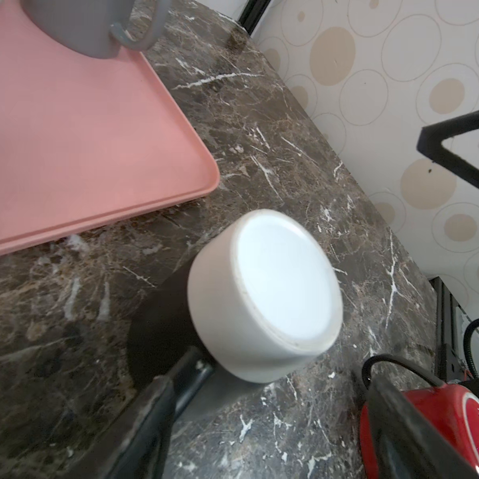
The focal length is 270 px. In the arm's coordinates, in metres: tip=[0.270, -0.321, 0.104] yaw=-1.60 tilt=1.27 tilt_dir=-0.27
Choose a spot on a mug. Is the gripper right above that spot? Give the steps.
Mug: at (275, 282)
Going straight down, the gripper lands at: (163, 430)
Gap right in the picture ≈ -0.001 m
Gap up in the picture ≈ 0.039 m
Picture right, in the arm's axes = (cos(yaw), sin(yaw)) = (cos(-1.60), sin(-1.60)) = (-0.029, -1.000)
Picture up, in the arm's axes = (-sin(yaw), cos(yaw)) = (1.000, -0.029)
Move = gap right * picture right + gap up * picture up = -0.001 * (-0.029, -1.000) + 0.039 * (1.000, -0.029) = (0.039, 0.000) m
New position = tip + move = (0.270, -0.321) + (0.039, 0.000) = (0.309, -0.321) m
Distance to move = sqrt(0.039^2 + 0.000^2) = 0.039 m
Lined up (within 0.02 m)? 0.039 >= 0.02, so no
